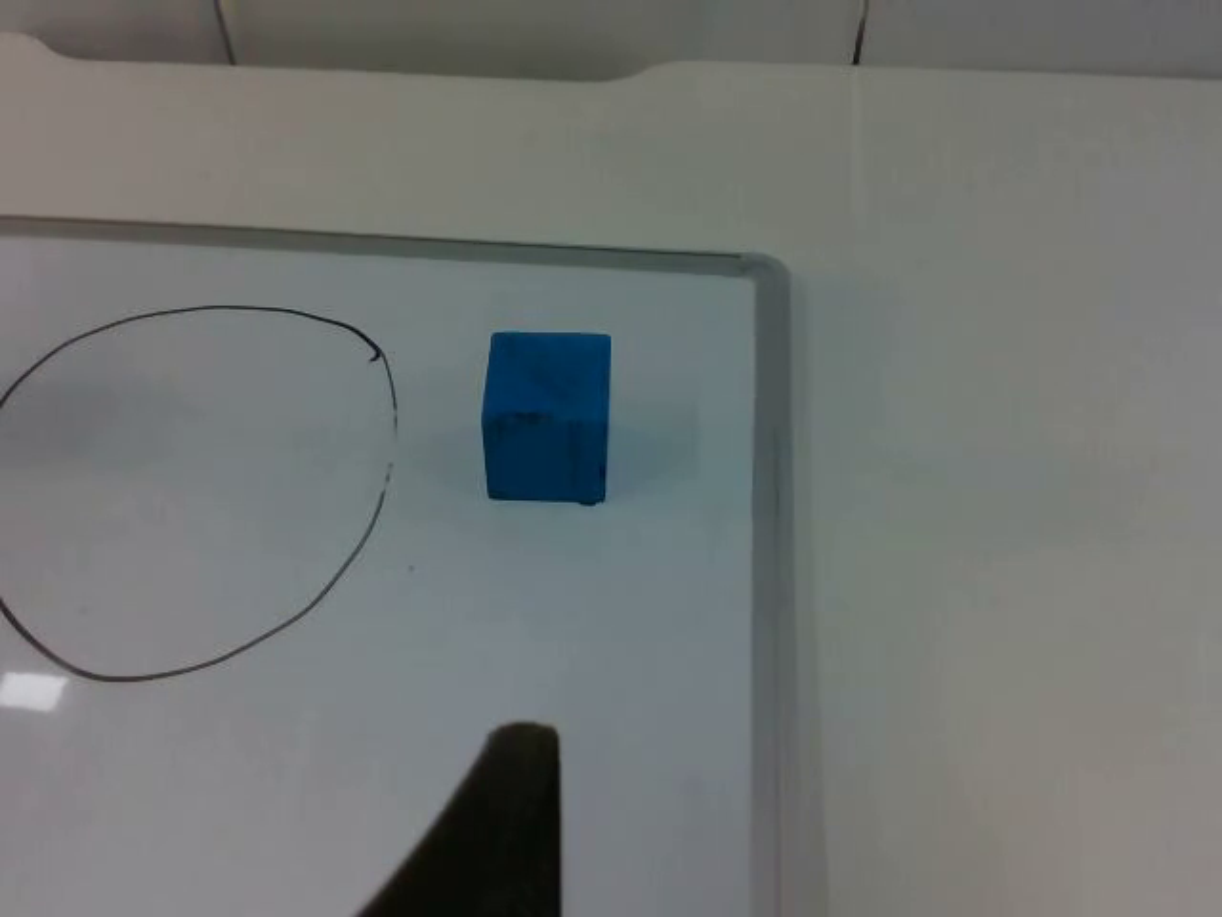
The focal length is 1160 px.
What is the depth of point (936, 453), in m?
0.50
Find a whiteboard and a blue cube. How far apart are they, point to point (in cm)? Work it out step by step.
Whiteboard: at (201, 463), depth ≈ 50.1 cm
Blue cube: at (548, 381), depth ≈ 45.9 cm
Gap across the image ≈ 15.4 cm
Depth gap = 50.1 − 45.9 = 4.2 cm
Straight-line distance = √(gap across the image² + depth gap²) = √(15.4² + 4.2²) = 16.0 cm
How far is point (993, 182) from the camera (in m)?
0.63
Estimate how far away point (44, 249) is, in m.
0.60
